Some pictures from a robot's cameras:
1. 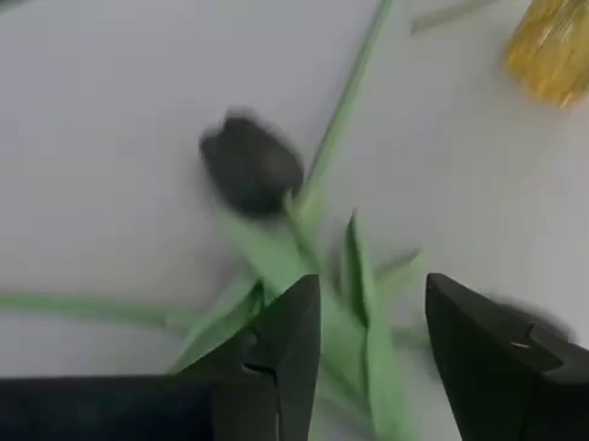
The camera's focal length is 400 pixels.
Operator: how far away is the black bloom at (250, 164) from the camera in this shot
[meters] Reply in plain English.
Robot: Roughly 0.162 m.
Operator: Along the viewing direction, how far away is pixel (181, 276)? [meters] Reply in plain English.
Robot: The depth is 0.157 m.
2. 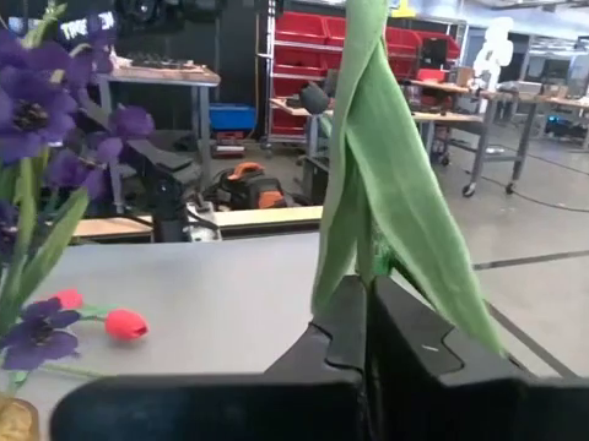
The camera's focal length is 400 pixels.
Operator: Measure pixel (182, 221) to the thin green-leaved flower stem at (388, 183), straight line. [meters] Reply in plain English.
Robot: Just about 0.603 m.
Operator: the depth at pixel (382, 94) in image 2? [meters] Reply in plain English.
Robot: Estimated at 0.107 m.
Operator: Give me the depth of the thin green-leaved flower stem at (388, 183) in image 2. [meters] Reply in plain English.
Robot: Somewhere near 0.109 m.
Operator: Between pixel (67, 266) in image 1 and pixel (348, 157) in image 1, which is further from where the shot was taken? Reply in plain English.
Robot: Farther: pixel (348, 157) in image 1
